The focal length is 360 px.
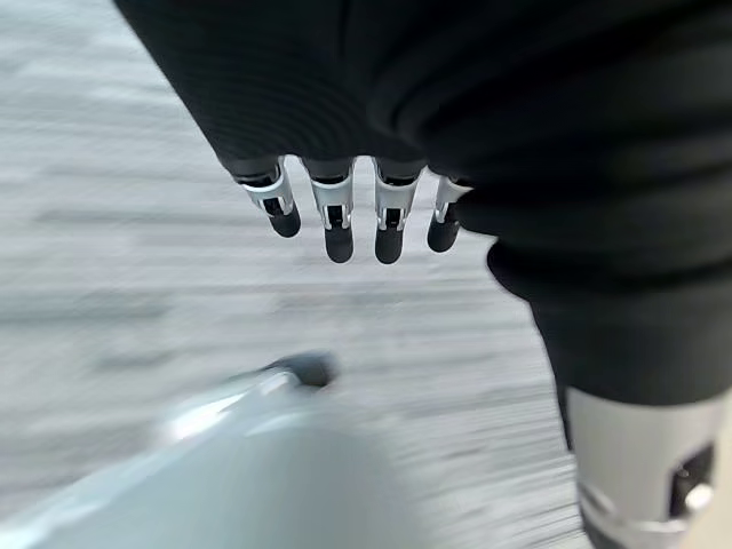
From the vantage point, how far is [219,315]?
517 millimetres

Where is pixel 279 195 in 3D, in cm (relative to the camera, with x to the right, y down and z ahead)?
(-4.0, -4.2, 14.9)

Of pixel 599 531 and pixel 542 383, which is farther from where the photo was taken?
pixel 542 383

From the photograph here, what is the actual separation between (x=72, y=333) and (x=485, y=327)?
62.0 cm

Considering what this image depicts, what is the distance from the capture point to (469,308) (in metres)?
0.627

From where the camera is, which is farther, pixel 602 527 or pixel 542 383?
pixel 542 383

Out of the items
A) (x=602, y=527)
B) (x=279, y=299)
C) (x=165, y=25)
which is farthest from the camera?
(x=279, y=299)

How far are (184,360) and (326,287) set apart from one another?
225 millimetres

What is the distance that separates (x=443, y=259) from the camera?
620 millimetres

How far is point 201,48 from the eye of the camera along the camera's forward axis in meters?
0.062

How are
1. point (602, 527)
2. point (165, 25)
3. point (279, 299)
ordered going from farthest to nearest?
point (279, 299), point (602, 527), point (165, 25)

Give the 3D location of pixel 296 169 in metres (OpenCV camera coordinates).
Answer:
(-0.122, -0.197, 0.561)

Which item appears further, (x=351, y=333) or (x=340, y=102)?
(x=351, y=333)

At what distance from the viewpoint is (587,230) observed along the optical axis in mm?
54

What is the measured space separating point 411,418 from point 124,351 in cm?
42.7

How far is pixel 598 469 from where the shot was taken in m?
0.075

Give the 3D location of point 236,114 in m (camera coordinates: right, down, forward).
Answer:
(-0.030, -0.039, 0.077)

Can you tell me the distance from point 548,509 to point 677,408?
740mm

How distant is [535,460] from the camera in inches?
25.37

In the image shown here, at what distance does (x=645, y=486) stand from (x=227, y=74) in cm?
11.3

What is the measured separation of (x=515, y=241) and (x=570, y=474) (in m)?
0.774

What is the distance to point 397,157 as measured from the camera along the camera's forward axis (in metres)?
0.092

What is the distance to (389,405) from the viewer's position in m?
0.565
